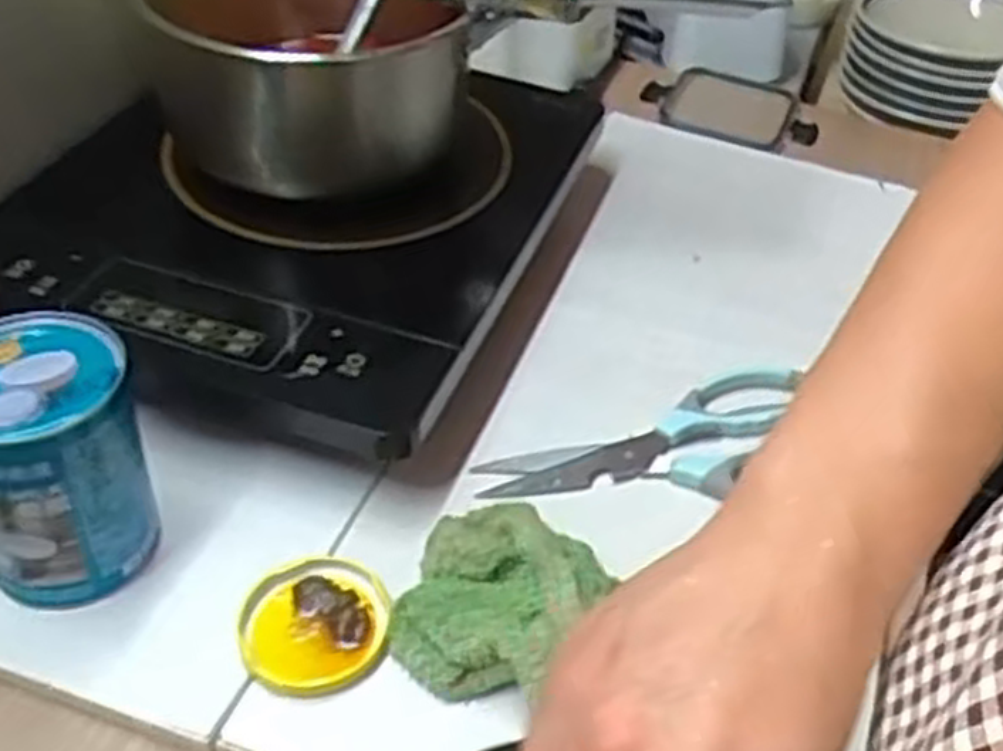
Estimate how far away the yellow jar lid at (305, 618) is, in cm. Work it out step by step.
Opposite edges: (236, 626), (389, 626)
True span ~ 6.9 cm
Span in the image = 389 - 236 = 153 px
Focal length ~ 1080 px
Depth = focal length * true span / span in the image = 1080 * 6.9 / 153 = 48.7 cm
